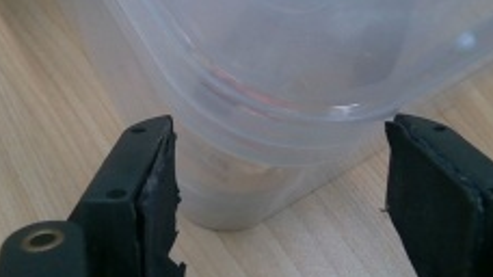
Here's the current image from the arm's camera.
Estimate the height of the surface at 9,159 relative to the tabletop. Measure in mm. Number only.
0
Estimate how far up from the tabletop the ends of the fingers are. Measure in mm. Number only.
89
